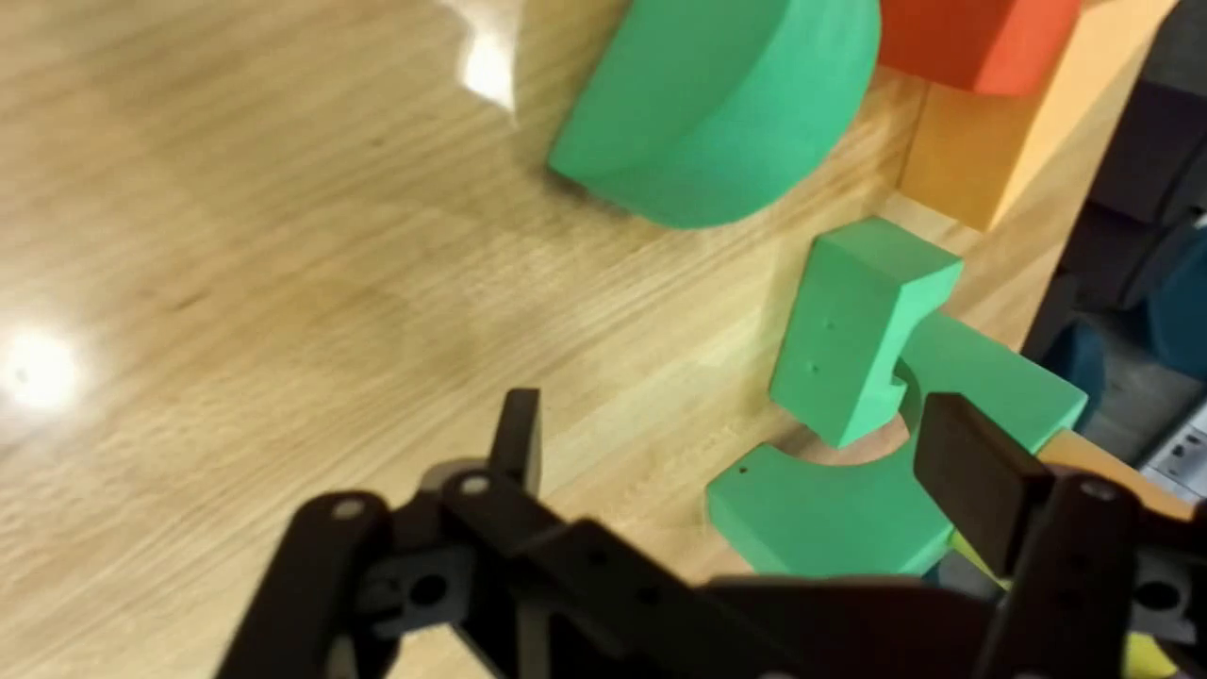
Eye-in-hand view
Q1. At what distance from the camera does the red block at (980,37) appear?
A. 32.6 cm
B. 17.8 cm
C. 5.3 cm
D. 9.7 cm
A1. B.

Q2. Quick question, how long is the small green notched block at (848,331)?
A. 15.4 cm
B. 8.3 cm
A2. B.

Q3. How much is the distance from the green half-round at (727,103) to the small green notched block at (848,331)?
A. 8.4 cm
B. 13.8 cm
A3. B.

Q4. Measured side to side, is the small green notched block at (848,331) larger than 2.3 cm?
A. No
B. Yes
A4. B.

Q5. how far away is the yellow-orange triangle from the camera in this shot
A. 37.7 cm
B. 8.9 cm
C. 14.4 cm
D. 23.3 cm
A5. D.

